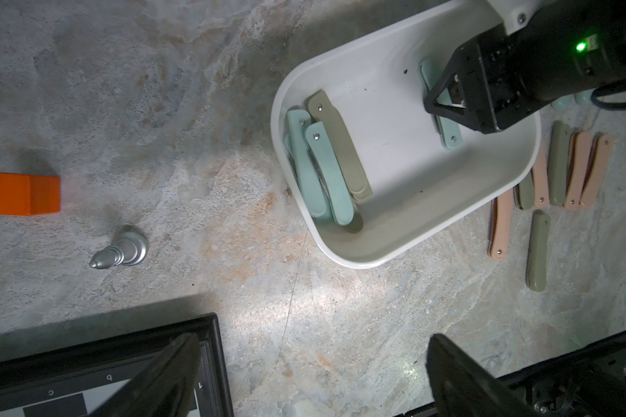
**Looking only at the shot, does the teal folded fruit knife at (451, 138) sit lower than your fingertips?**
no

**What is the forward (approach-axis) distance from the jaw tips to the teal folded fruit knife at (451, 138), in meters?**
0.215 m

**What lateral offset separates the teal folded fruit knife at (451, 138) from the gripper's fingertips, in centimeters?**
right 16.4 cm

